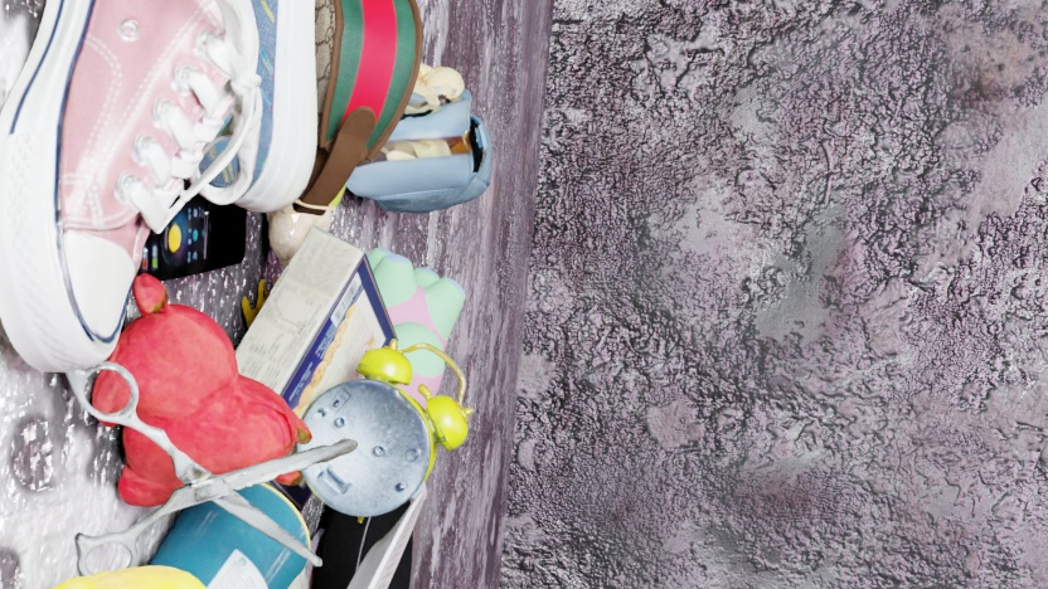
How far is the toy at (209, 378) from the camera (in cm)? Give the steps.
Opposite edges: (140, 274), (218, 473)
True size ≈ 10.3 cm
Size in the image = sqrt((218 - 140)^2 + (473 - 274)^2) = 214 px
Focal length ≈ 1160 px
Depth = focal length * true size / size in the image = 1160 * 10.3 / 214 = 55.8 cm
